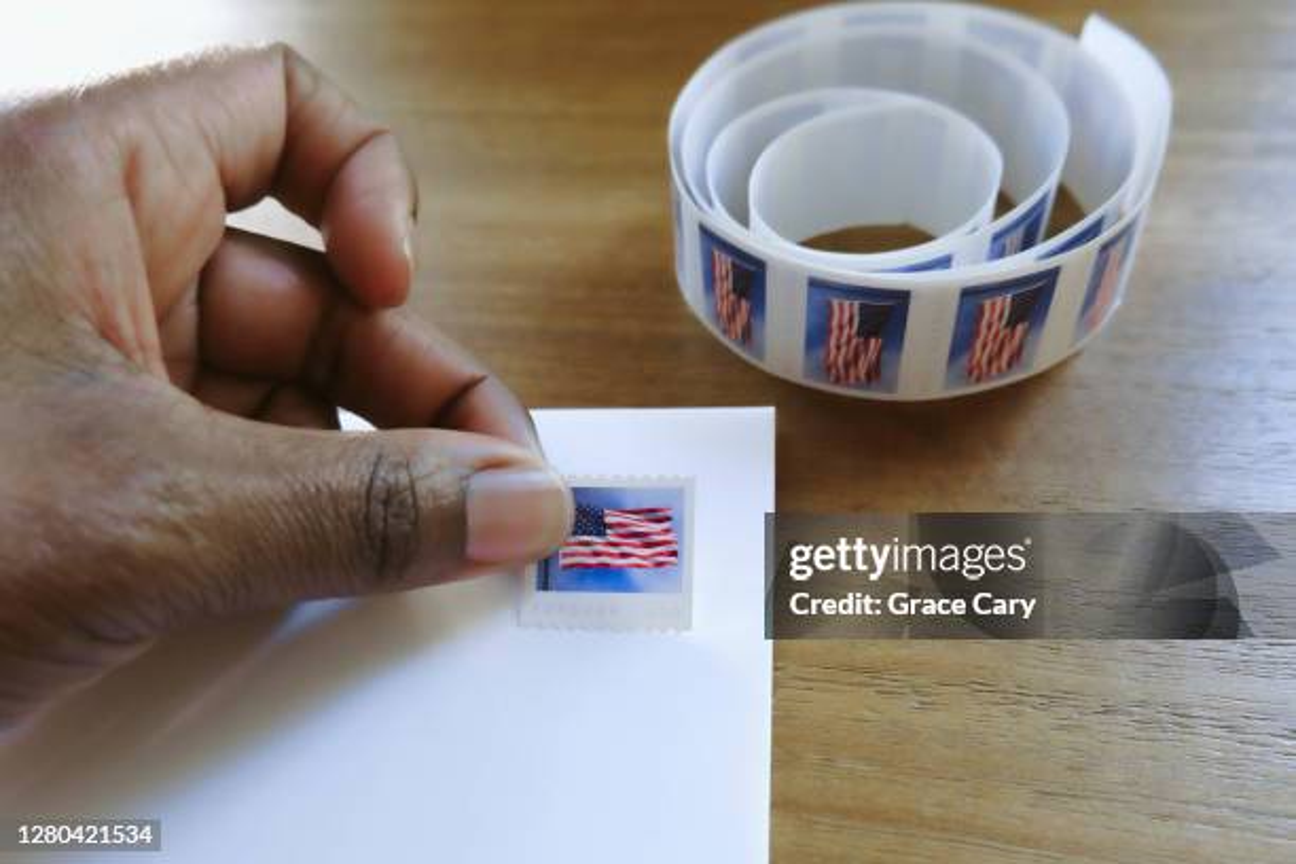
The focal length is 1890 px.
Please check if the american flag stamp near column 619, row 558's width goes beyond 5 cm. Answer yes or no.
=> no
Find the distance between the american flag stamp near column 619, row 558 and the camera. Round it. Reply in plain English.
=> Close to 27 cm.
